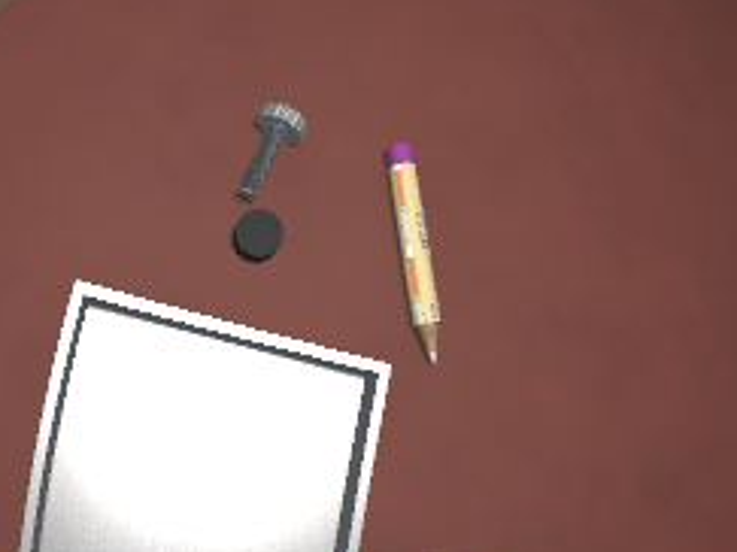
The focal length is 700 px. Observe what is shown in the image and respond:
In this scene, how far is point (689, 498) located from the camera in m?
0.45

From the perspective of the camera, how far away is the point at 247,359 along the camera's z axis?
380 millimetres

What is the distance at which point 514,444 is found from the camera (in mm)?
418

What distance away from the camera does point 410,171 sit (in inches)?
16.41

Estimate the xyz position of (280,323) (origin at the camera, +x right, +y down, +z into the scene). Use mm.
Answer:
(-50, 26, 393)

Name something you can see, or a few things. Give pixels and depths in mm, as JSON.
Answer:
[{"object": "tray", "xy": [186, 511], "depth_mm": 353}, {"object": "marker", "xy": [413, 244], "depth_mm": 408}, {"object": "cap", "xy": [259, 235], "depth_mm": 383}, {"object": "bolt", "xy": [274, 131], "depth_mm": 394}]

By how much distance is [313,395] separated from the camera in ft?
1.27

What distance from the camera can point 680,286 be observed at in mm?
482

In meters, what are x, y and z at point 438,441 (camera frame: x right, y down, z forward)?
(0.040, 0.098, 0.405)

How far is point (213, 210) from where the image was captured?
1.294ft

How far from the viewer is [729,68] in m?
0.55
